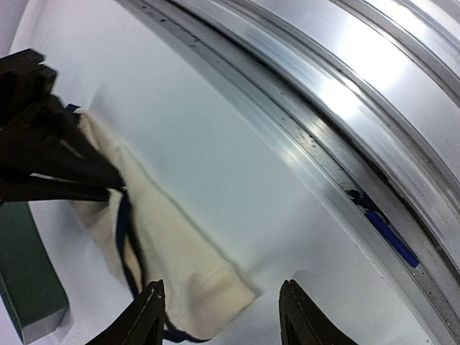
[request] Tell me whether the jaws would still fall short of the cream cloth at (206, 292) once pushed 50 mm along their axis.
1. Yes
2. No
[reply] 2. No
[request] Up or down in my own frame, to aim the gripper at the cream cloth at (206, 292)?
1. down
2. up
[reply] 1. down
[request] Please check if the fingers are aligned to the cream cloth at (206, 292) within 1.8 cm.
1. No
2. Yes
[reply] 1. No
